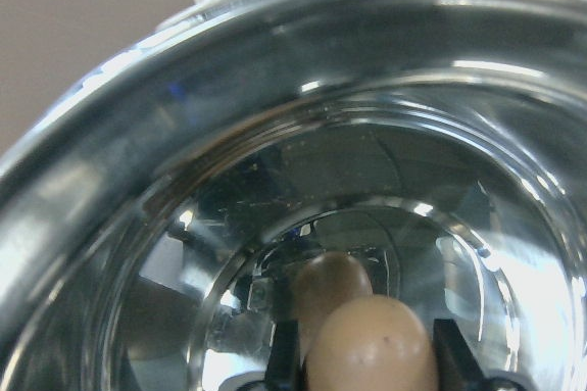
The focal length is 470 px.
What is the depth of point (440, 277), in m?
0.208
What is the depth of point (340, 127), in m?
0.183
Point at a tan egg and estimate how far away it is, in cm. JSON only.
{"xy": [371, 359], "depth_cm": 13.7}
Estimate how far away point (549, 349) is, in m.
0.203
